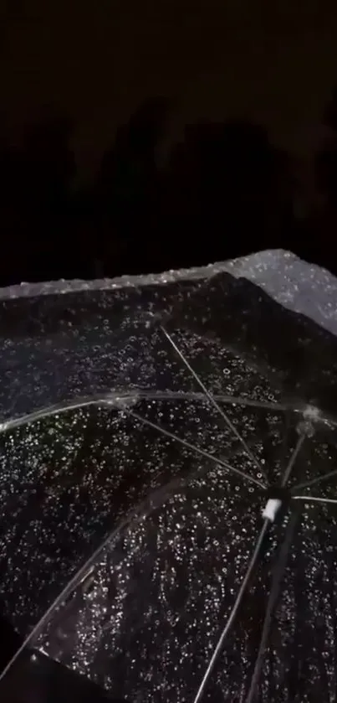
1. Estimate how far from the lens the umbrella rib located at (214, 402) is. Measure in m.
1.72 m
